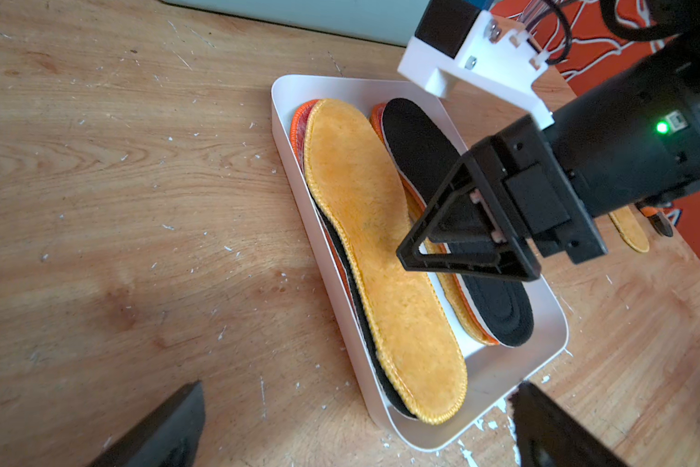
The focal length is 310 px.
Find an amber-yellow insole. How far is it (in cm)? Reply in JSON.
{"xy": [354, 184], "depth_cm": 23.8}
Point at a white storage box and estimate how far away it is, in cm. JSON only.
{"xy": [499, 367], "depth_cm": 24.3}
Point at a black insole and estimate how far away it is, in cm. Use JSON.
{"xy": [425, 155], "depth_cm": 29.7}
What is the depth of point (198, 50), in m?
0.280
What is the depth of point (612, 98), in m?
0.134
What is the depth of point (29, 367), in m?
0.149
